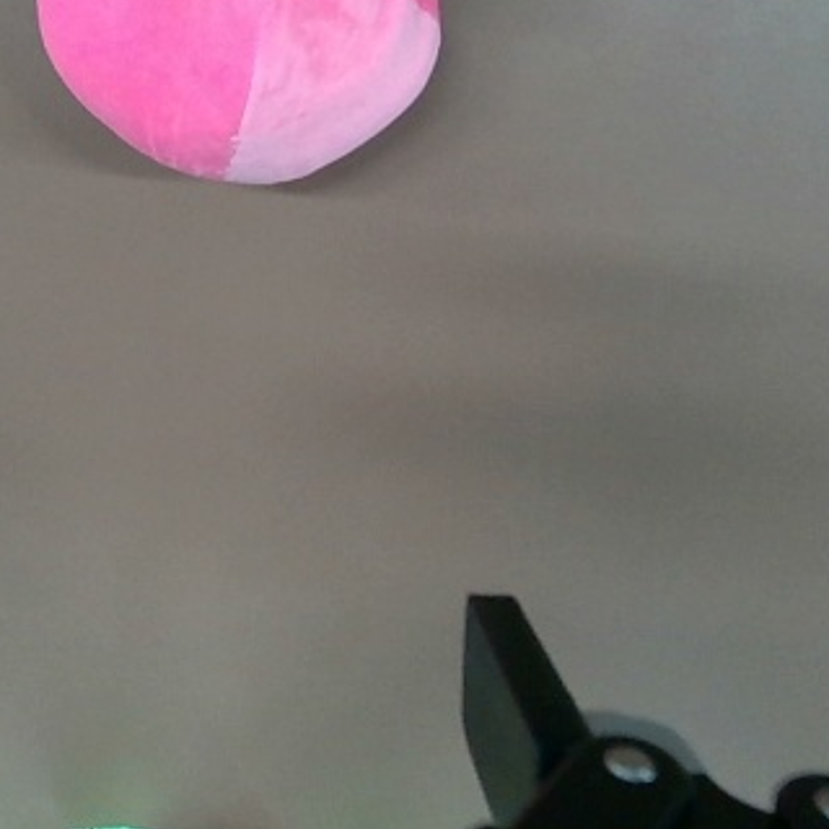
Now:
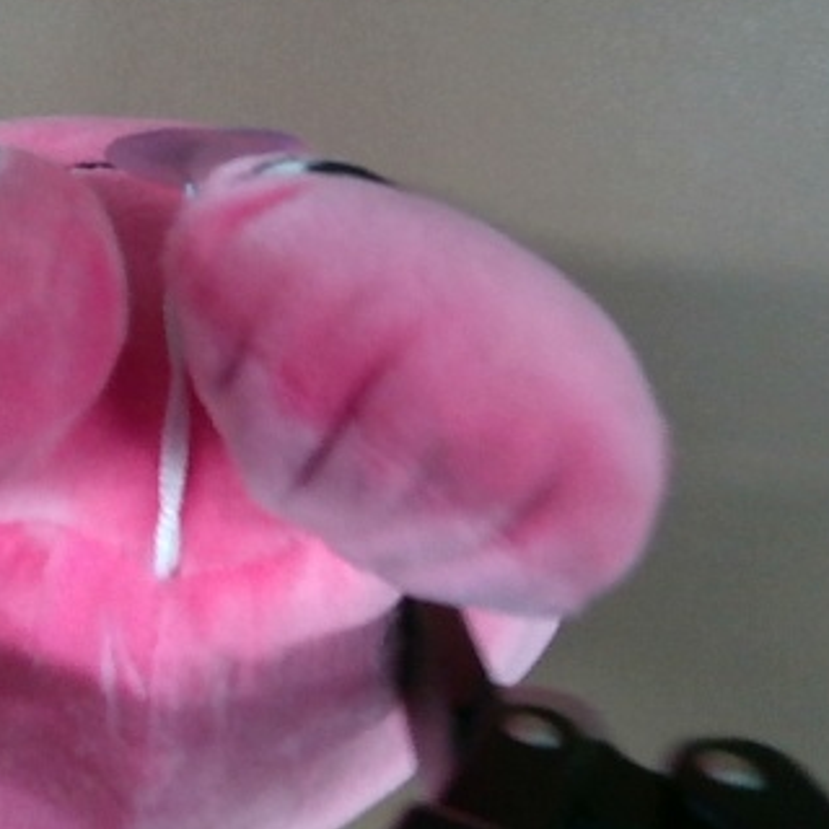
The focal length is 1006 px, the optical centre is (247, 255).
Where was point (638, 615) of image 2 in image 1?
[485, 134]
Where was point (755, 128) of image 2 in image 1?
out of view
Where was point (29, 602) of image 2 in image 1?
out of view
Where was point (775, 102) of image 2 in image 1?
out of view
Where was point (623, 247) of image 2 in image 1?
out of view
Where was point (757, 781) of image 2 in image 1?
on the gripper
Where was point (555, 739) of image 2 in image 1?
on the gripper
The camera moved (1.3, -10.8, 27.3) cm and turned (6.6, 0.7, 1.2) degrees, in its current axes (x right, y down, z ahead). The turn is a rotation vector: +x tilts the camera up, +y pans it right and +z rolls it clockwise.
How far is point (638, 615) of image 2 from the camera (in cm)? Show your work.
In image 1: (485, 134)
Lens distortion: small
Without the rotation = (485, 134) rotated by (-6.6, -0.7, -1.2) degrees = (469, 246)
Shift in y = 246 − 615 = -369 px
Pixels from centre = 246 − 255 = -9 px
Depth = (focal length × move down − pixels from centre × move ahead) ÷ shift = (1006 × (-10.8) − (-9) × 27.3) ÷ (-369) = (-10864.8 − (-245.7)) ÷ (-369) = -10619.1 ÷ (-369) = 28.8 cm
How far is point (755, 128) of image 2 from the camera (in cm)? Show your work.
In image 1: out of view, so can't triangulate
Estimated depth ≈ 26.4 cm
